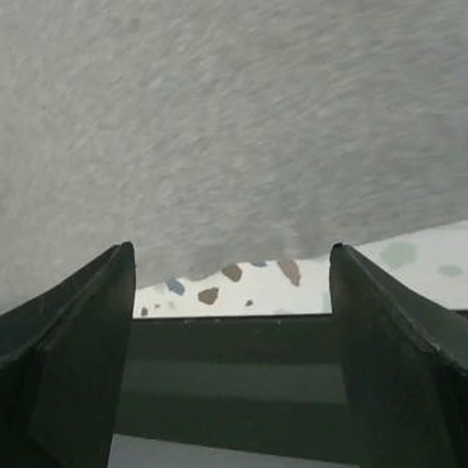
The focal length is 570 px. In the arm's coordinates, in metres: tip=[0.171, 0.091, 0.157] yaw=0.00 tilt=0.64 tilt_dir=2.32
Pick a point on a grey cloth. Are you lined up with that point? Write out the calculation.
Grey cloth: pixel (211, 52)
Where the gripper would land if it went straight down: (373, 114)
Error right in the picture ~ -0.088 m
Error up in the picture ~ 0.022 m
Picture right, in the arm's axes = (cos(yaw), sin(yaw)) = (cos(0.00), sin(0.00)) = (1.000, 0.000)
Picture up, in the arm's axes = (-sin(yaw), cos(yaw)) = (0.000, 1.000)
Move = error right * picture right + error up * picture up = -0.088 * (1.000, 0.000) + 0.022 * (0.000, 1.000) = (-0.088, 0.022) m
Target = tip + move = (0.171, 0.091) + (-0.088, 0.022) = (0.083, 0.113) m
Length of the move = sqrt((-0.088)**2 + 0.022**2) = 0.091 m
Lined up (within 0.02 m)? 0.091 >= 0.02, so no
